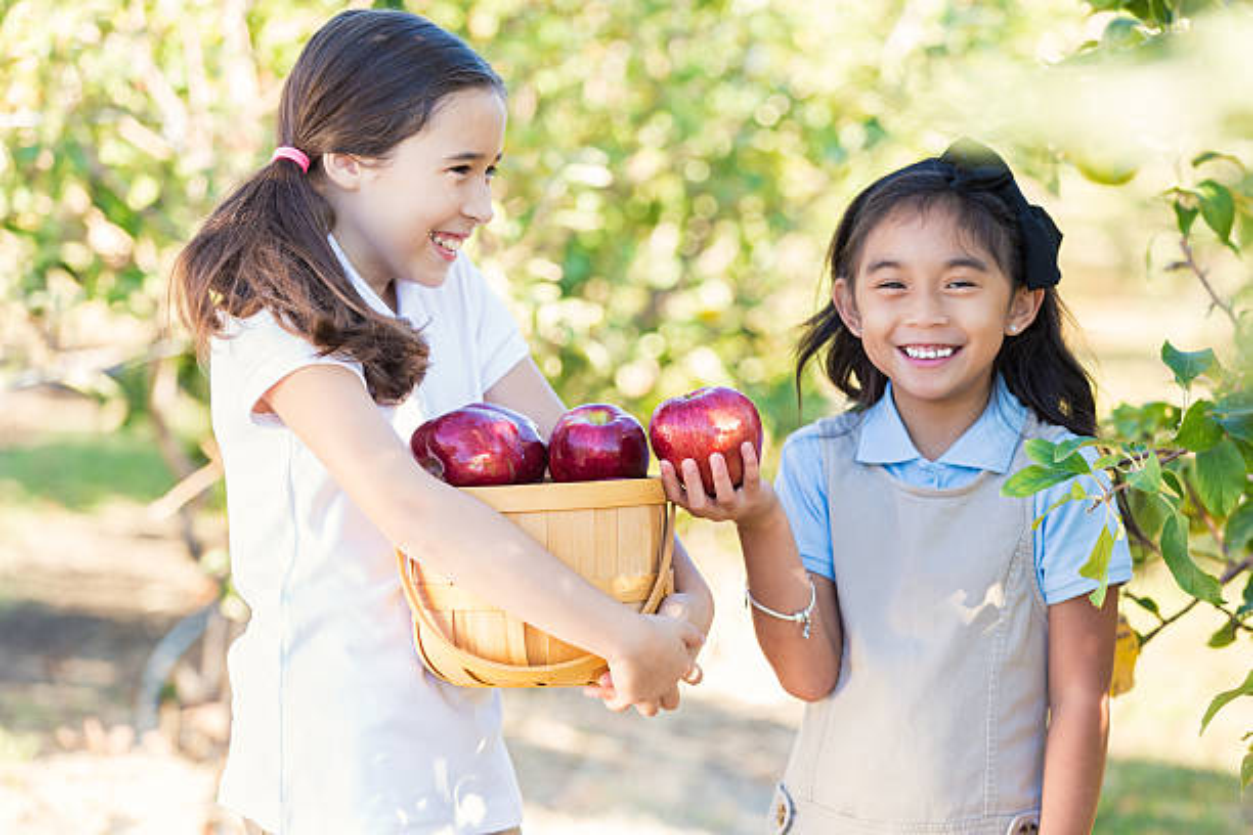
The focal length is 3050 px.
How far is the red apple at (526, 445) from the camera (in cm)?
221.8
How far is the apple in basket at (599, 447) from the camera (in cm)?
220.0
